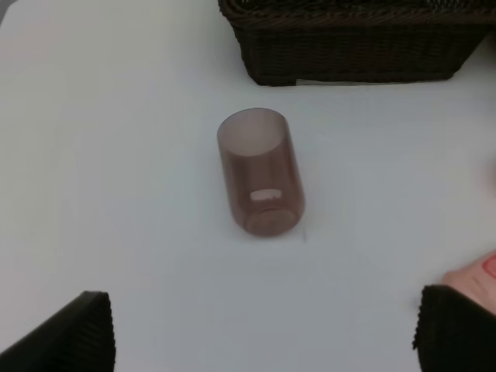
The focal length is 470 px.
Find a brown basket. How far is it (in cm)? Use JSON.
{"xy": [318, 40], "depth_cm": 48.1}
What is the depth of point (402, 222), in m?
0.439
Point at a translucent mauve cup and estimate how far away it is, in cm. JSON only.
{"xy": [256, 146], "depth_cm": 41.0}
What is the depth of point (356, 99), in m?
0.533
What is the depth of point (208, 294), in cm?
39.5
